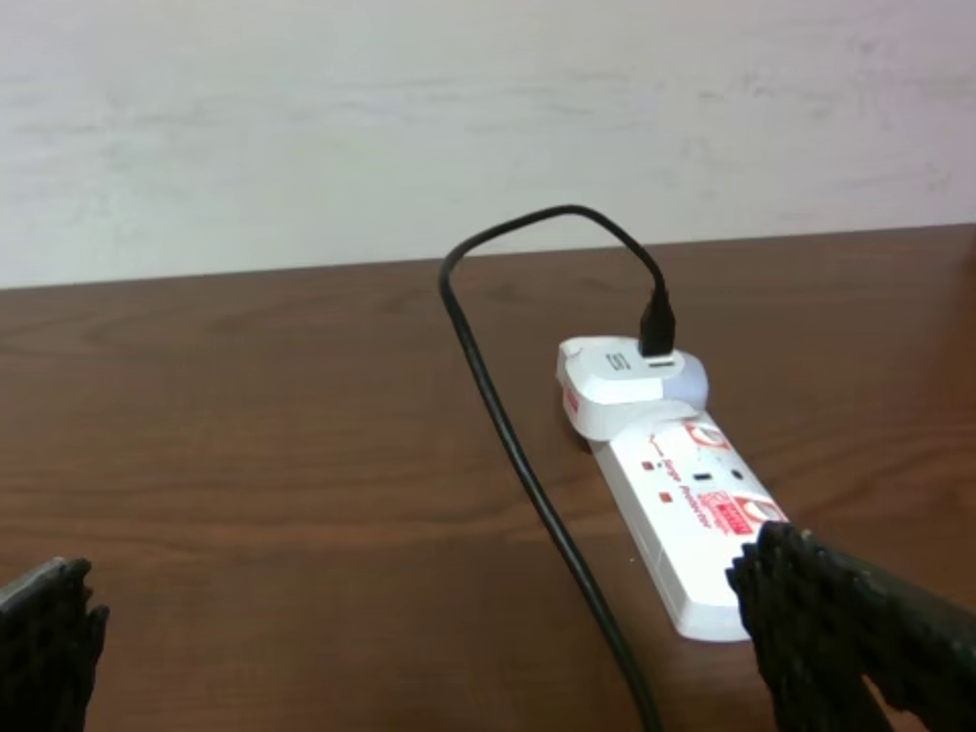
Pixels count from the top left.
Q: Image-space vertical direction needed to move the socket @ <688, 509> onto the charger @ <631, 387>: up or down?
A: Up.
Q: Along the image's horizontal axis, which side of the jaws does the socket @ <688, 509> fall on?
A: Right.
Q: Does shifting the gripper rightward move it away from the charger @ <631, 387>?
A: Nope.
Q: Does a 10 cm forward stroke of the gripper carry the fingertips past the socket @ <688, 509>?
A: Nope.
